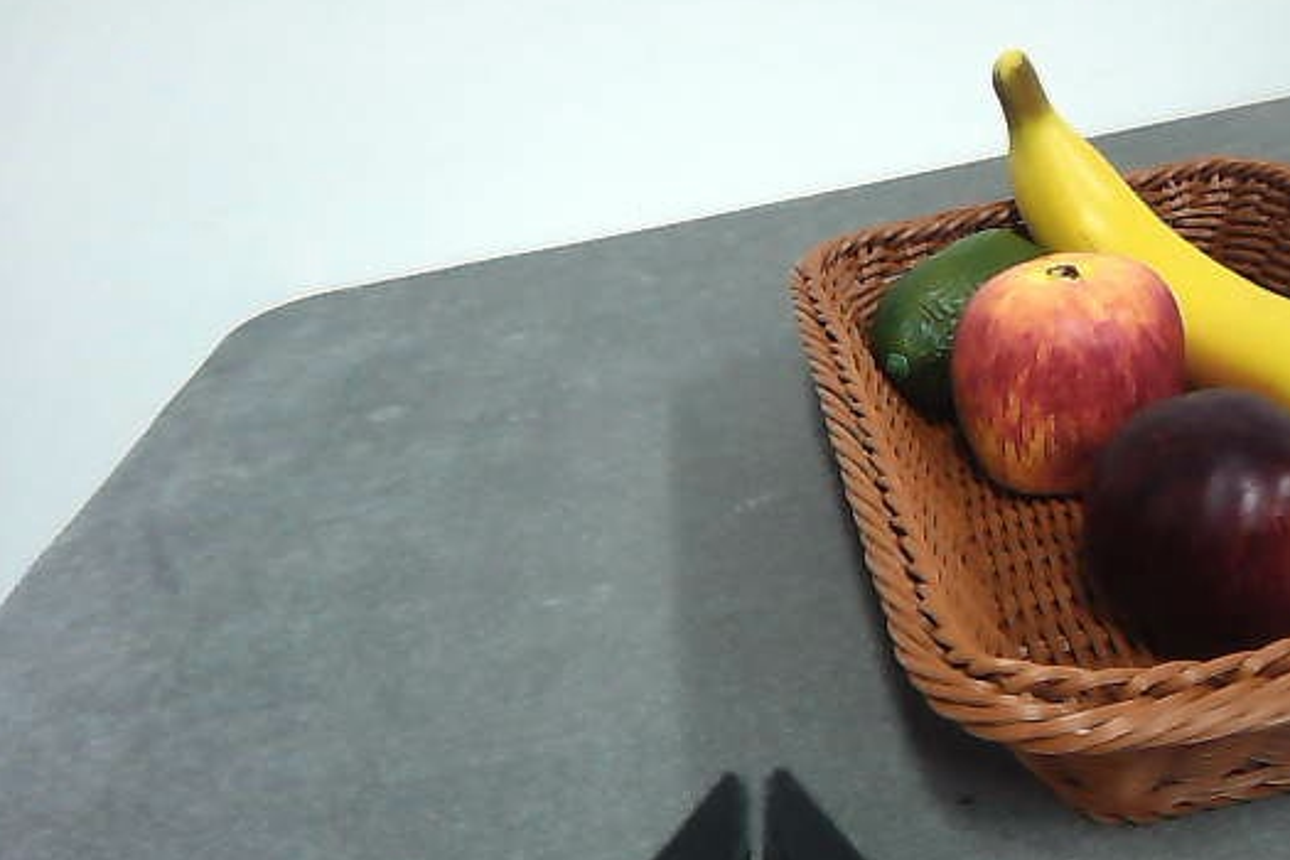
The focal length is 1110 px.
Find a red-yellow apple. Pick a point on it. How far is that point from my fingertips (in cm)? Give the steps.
Where the fingertips would meet: pixel (767, 805), depth ≈ 12.3 cm
Red-yellow apple: pixel (1070, 337), depth ≈ 31.5 cm
Forward = object depth - fingertip depth = 31.5 - 12.3 = 19.2 cm
Right of the fingertips ≈ 8.7 cm
Down from the fingertips ≈ -8.6 cm
Straight-line distance = √(forward² + right² + down²) = √(19.2² + 8.7² + (-8.6)²) = 22.8 cm
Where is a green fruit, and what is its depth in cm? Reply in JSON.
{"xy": [922, 303], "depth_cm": 38.3}
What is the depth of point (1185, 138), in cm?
67.1
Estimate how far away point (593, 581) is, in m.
0.38
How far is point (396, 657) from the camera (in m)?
0.36
